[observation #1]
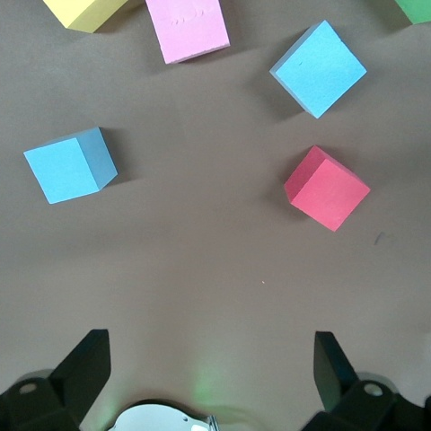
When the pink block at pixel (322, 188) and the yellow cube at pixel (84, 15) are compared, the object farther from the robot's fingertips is the yellow cube.
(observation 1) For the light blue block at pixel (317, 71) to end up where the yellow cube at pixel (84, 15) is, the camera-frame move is 0.21 metres left, 0.05 metres up and 0.01 metres back.
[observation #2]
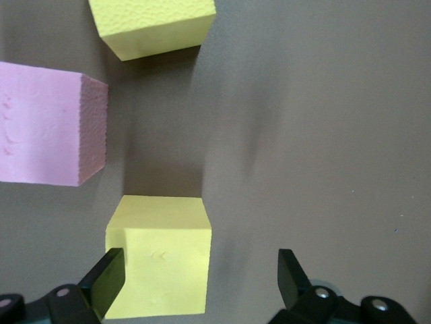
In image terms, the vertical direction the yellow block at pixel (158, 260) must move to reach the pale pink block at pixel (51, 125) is up.
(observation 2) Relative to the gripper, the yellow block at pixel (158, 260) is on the left.
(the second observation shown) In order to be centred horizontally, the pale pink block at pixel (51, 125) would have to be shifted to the right.
